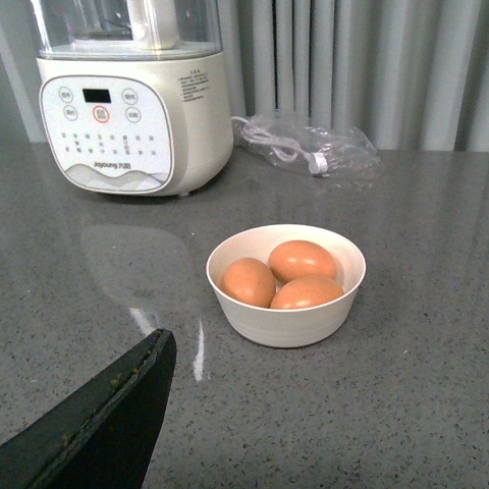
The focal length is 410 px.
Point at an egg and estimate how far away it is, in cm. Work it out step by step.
Location: (248, 280)
Edge pixels: (225, 271), (275, 291)
Apparent size = √((275 − 225)² + (291 − 271)²) = 54 px
Physical size ≈ 4.1 cm
Depth = focal length × physical size ÷ apparent size = 410 × 4.1 ÷ 54 = 31.1 cm
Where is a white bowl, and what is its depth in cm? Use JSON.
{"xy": [294, 328], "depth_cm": 27.0}
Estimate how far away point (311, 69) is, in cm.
66.4
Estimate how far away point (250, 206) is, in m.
0.501
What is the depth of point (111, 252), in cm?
40.5
